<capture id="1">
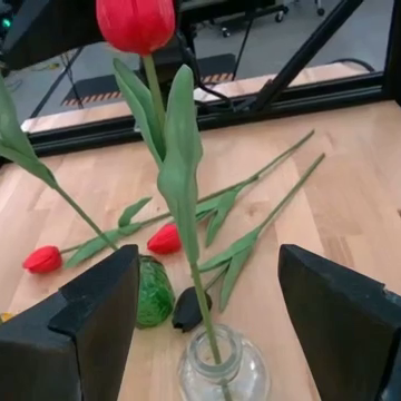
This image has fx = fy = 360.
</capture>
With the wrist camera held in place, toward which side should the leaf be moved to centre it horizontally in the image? right
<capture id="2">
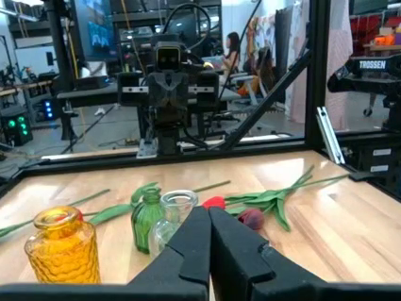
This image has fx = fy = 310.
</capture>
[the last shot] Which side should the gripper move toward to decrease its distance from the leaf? left
